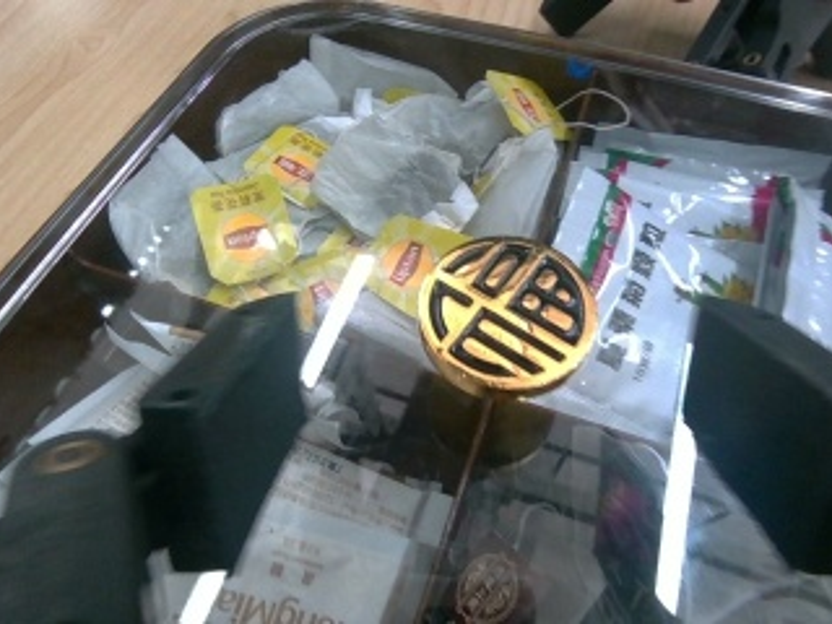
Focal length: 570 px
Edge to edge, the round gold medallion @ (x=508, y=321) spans 32 mm.
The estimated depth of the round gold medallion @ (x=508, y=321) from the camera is 102 mm.
